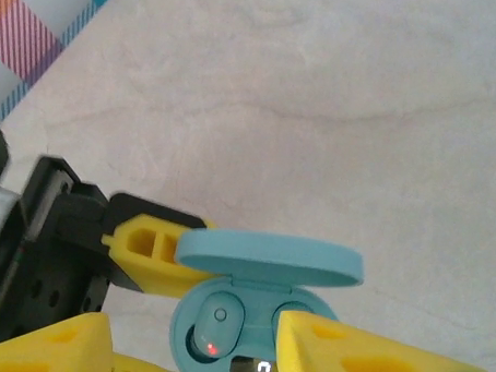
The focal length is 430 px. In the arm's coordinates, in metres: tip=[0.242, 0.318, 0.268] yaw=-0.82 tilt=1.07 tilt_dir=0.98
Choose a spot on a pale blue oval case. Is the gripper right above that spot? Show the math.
Pale blue oval case: at (226, 319)
Going straight down, the gripper lands at: (263, 368)
Gap right in the picture ≈ -0.009 m
Gap up in the picture ≈ 0.015 m
Picture right, in the arm's axes = (cos(yaw), sin(yaw)) = (cos(-0.82), sin(-0.82)) = (0.682, -0.731)
Picture up, in the arm's axes = (-sin(yaw), cos(yaw)) = (0.731, 0.682)
Move = gap right × picture right + gap up × picture up = -0.009 × (0.682, -0.731) + 0.015 × (0.731, 0.682) = (0.005, 0.017) m
Goal = tip + move = (0.242, 0.318) + (0.005, 0.017) = (0.247, 0.335) m
Distance to move = √(0.005² + 0.017²) = 0.018 m
Lined up (within 0.02 m)? 0.018 < 0.02, so yes
